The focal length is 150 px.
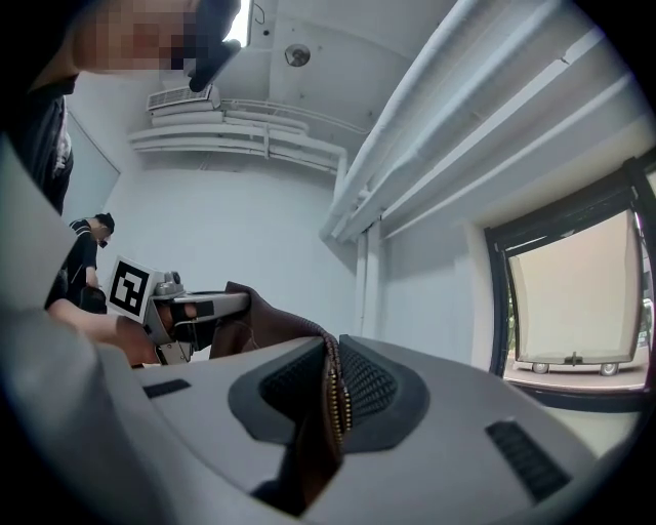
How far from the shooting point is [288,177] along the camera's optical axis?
1.703 m

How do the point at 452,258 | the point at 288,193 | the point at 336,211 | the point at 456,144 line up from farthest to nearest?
the point at 288,193 > the point at 336,211 > the point at 452,258 > the point at 456,144

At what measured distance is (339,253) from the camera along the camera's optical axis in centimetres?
166.6

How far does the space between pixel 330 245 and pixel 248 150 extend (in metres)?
1.363

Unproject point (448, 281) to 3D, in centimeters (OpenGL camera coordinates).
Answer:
(62.9, -10.8, -71.6)

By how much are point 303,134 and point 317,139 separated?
5.98 inches

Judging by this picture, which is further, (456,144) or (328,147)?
(328,147)

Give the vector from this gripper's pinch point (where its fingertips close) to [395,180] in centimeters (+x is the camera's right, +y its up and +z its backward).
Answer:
(35.2, 48.5, -64.2)

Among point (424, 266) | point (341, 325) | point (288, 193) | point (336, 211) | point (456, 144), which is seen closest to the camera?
point (456, 144)

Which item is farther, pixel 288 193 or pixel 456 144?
pixel 288 193

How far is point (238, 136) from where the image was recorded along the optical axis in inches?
49.06

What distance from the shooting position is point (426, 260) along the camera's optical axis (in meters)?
0.892

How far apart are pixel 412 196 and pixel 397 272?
57.4 cm

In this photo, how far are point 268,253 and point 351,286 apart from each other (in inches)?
35.43

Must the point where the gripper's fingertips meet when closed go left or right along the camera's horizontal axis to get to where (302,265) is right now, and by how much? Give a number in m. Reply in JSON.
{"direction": "left", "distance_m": 0.269}

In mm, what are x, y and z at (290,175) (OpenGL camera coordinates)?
(-489, 1037, -1719)

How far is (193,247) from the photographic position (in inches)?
47.81

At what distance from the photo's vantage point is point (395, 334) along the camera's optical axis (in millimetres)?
1052

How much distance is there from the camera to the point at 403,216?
1153mm

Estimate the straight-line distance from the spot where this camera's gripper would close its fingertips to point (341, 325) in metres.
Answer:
1.495

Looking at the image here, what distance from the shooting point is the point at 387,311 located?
1.188 metres

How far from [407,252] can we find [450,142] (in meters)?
0.771

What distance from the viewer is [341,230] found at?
151.7 cm

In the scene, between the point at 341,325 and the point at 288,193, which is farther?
the point at 288,193

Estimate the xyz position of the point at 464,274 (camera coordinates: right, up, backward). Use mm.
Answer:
(649, -63, -617)

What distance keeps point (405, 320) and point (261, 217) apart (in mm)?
1583

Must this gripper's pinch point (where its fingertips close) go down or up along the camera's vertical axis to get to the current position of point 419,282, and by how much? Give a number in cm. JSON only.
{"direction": "down", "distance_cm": 8.4}
